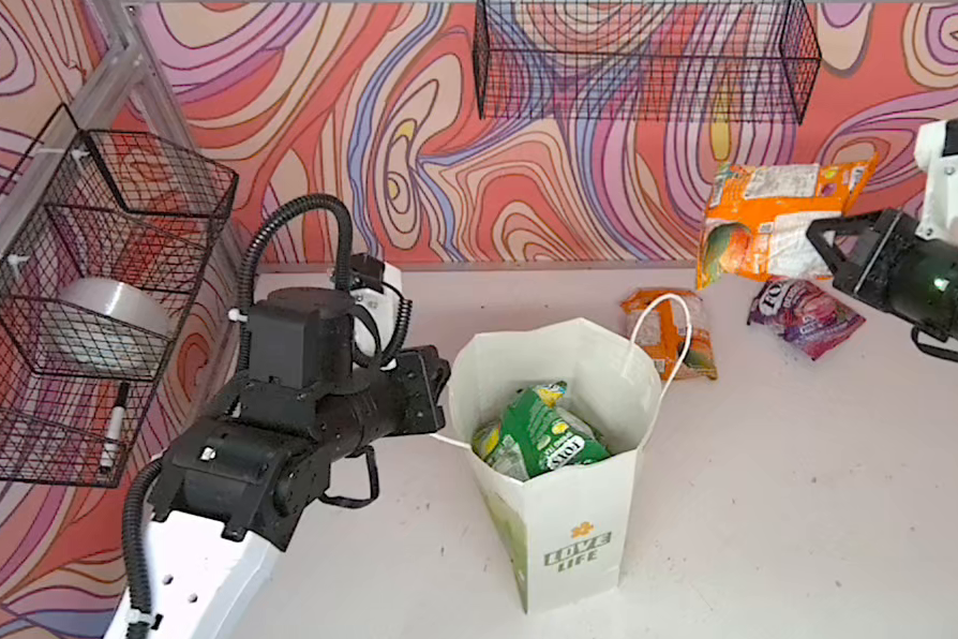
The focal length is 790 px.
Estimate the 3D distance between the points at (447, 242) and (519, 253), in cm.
11.5
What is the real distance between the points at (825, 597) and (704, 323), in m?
0.406
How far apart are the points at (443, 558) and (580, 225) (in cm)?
55.7
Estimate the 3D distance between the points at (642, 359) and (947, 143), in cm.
35.3
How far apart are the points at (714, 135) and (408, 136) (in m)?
0.433
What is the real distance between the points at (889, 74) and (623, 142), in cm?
36.8
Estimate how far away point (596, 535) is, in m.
0.791
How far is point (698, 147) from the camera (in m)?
1.134
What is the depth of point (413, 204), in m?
1.191
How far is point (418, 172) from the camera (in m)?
1.153
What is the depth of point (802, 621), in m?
0.888
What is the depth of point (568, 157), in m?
1.140
